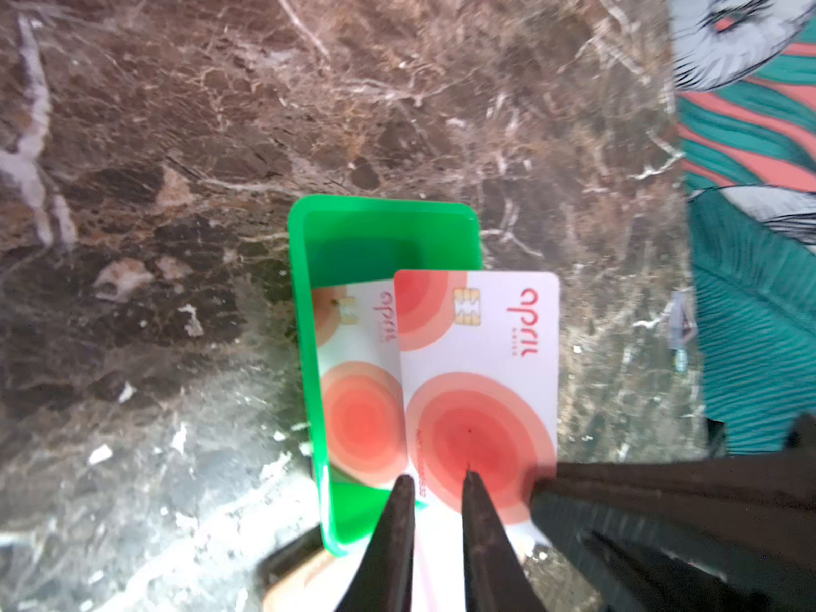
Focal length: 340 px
State the up/down offset of the white credit card near column 481, row 380 from the gripper's pointing line in the tool frame. [centimeters] Tell me briefly.
That's 2.2cm up, gripper frame.

How far does the TCP still need to travel forward to reach the level of the white credit card near column 481, row 380? [centimeters] Tell me briefly.
1.7cm in the pointing direction.

Can you see if the white credit card near column 481, row 380 is left of the fingertips? (Y/N)
N.

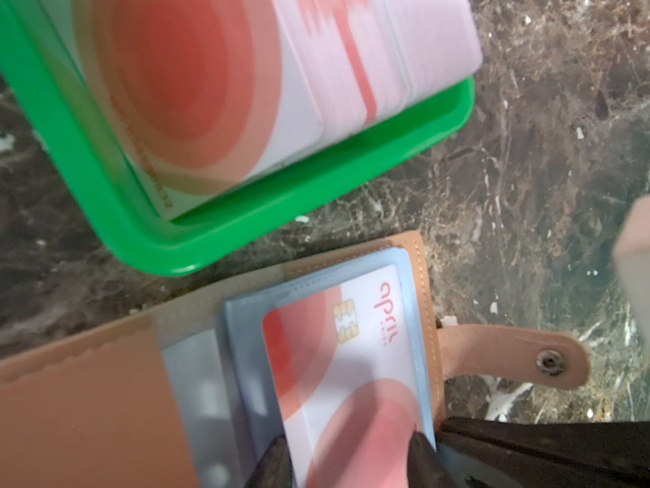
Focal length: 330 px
State the up/down offset of the green tray near column 126, row 219 from the gripper's pointing line in the tool frame. [centimeters] Tell me briefly.
That's 6.9cm up, gripper frame.

Can you see if the tan card holder near column 35, row 437 is left of the fingertips? (Y/N)
Y.

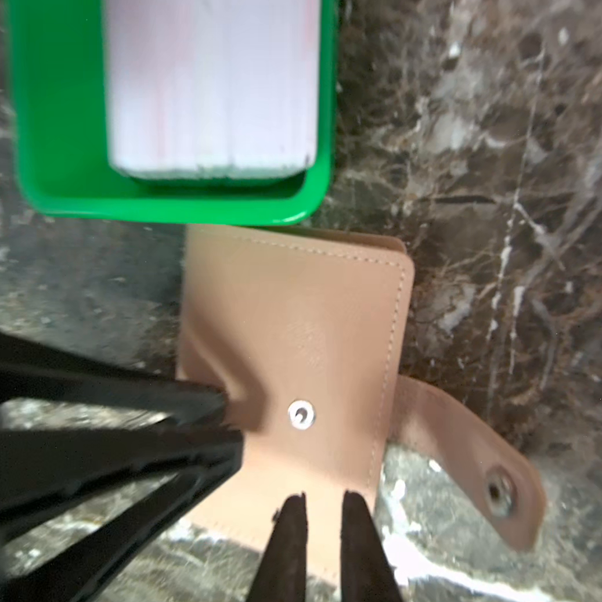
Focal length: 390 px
State the up/down offset of the green tray near column 56, row 111 from the gripper's pointing line in the tool frame. [centimeters] Tell me briefly.
That's 8.0cm up, gripper frame.

Can you see if the green tray near column 56, row 111 is left of the fingertips? (Y/N)
Y.

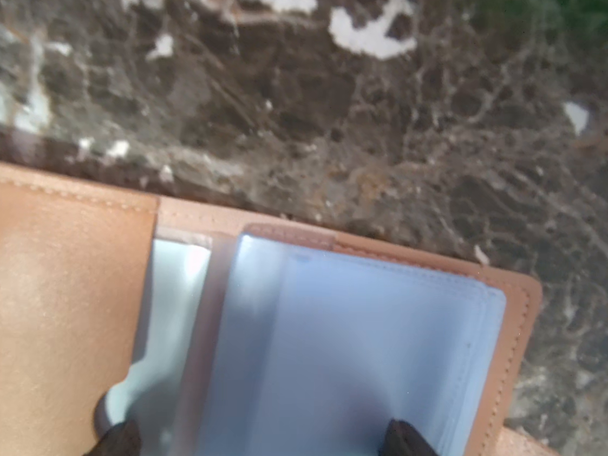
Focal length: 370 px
State the up/down offset of the bluish sleeves near column 350, row 337 from the gripper's pointing line in the tool frame. [centimeters] Tell me briefly.
That's 2.3cm up, gripper frame.

Can you see if the bluish sleeves near column 350, row 337 is left of the fingertips? (Y/N)
N.

